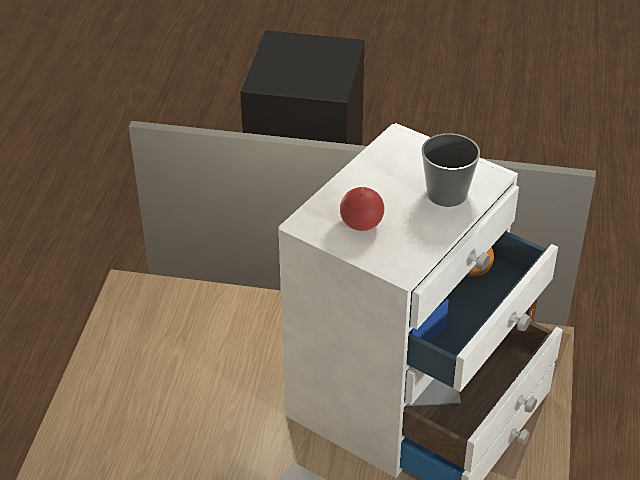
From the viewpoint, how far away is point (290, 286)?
187.2 cm

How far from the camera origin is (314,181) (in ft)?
7.982

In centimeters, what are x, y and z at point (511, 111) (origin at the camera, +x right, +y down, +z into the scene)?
(61.7, -41.4, 385.4)

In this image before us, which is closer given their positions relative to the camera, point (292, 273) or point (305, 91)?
point (292, 273)

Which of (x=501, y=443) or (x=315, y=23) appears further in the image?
(x=315, y=23)

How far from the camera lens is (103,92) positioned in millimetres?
3943

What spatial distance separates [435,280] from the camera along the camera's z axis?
5.739 feet

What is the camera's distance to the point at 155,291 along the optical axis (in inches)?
91.88

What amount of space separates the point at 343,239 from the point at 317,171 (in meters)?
0.641

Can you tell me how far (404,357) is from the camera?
5.918 feet

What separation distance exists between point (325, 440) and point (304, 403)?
78mm

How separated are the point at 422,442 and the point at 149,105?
87.56 inches

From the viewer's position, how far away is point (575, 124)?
12.471ft

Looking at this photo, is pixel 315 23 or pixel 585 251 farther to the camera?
pixel 315 23

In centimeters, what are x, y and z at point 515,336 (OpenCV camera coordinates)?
(34.1, 16.8, 208.7)

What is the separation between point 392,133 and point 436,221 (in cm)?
22.8

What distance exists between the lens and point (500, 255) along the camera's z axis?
1995mm

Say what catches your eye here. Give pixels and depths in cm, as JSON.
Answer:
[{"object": "cup", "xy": [449, 156], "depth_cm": 186.0}]
